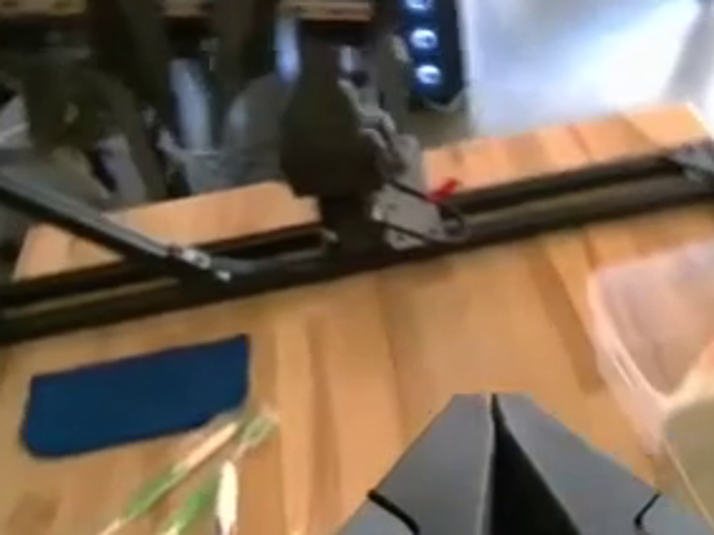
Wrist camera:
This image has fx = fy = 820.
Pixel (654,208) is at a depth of 78.1 cm.
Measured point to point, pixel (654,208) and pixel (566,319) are 17.1 cm apart.
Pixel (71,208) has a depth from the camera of 72.4 cm.
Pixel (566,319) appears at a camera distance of 69.7 cm.
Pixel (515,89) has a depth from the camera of 271.5 cm.
